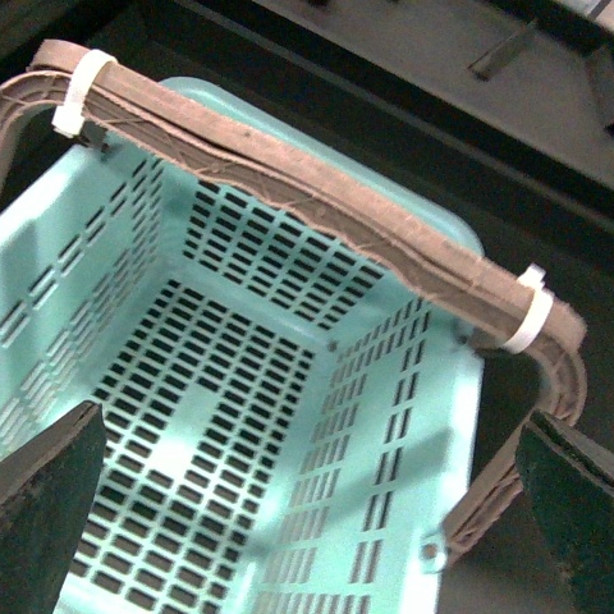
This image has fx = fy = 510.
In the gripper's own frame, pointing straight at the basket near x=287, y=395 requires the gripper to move down.
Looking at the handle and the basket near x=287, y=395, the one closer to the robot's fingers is the handle.
